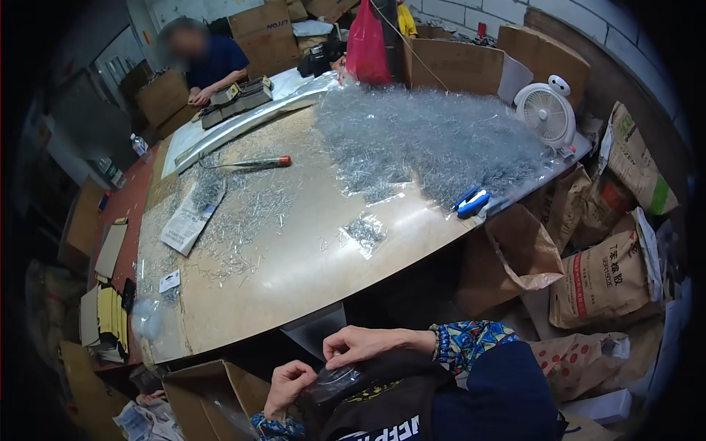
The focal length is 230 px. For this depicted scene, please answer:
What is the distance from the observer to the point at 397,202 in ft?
1.746

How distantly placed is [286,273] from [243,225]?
0.189 metres

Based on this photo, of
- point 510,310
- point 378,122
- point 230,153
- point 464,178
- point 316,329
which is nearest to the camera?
point 316,329

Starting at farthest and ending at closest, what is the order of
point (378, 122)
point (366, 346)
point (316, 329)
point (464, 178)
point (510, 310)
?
point (510, 310) → point (378, 122) → point (464, 178) → point (316, 329) → point (366, 346)

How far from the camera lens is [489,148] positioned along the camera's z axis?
0.529 metres

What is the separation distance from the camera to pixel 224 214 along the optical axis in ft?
1.851

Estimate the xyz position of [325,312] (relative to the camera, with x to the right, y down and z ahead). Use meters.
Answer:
(-0.062, 0.175, 0.438)

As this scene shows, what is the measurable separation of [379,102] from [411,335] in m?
0.658

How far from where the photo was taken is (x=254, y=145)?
0.695 m

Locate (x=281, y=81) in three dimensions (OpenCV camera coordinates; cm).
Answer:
(-36.6, -71.9, 90.9)

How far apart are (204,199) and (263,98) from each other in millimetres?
519

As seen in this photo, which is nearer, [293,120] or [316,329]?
[316,329]

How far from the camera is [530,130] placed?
0.571 metres

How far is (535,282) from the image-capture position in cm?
60.3

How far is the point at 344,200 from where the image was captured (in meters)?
0.547

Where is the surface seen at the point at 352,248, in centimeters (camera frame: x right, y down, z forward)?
(-0.7, 4.8, 48.6)

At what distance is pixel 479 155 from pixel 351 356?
0.561 metres

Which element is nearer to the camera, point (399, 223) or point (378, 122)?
point (399, 223)

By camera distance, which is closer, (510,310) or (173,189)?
(173,189)

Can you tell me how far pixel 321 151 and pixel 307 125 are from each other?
16.6cm

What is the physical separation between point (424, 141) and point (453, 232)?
254 mm

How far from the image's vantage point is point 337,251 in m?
0.487

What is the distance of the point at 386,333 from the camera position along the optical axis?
337mm
